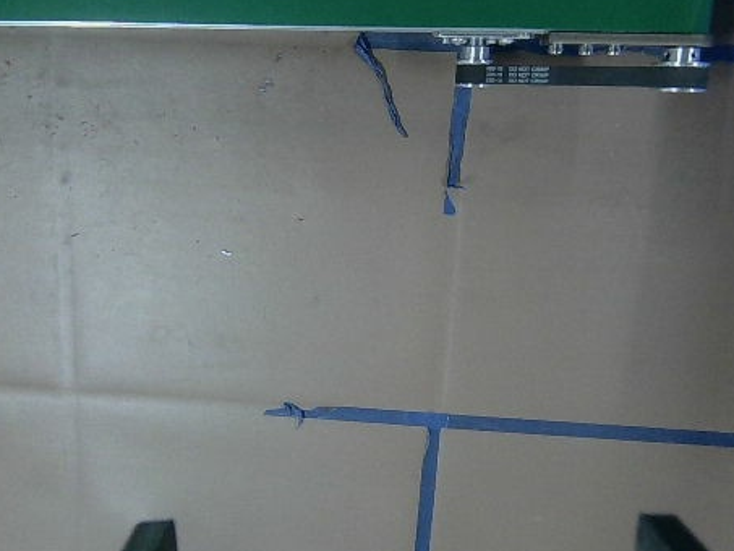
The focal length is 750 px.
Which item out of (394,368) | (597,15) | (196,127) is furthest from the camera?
(394,368)

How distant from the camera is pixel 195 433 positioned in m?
0.514

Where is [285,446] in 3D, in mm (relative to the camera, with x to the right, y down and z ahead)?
(-55, 116, 513)

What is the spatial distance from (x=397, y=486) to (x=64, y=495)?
23.6 centimetres

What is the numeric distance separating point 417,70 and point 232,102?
0.113 m

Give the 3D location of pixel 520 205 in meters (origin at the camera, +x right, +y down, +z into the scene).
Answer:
(0.094, -0.043, 0.465)

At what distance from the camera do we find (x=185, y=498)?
1.728ft

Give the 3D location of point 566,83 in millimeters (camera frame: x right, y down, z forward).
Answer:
(103, -99, 391)

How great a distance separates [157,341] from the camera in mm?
498

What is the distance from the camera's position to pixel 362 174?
0.464m

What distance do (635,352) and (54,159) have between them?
38.9 centimetres

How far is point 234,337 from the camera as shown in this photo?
495 mm

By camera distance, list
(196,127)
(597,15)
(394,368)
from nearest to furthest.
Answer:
(597,15) < (196,127) < (394,368)

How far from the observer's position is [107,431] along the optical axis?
51.6cm

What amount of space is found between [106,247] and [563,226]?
0.951 feet

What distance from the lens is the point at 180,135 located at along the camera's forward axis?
0.463 m

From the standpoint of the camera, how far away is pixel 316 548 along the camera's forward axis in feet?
1.745

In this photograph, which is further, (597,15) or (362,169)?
(362,169)

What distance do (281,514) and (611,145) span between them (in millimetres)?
328

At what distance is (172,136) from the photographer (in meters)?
0.463

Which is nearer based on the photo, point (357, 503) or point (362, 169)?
point (362, 169)

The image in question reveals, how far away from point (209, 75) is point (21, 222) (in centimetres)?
15.7

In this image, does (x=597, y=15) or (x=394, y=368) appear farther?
(x=394, y=368)
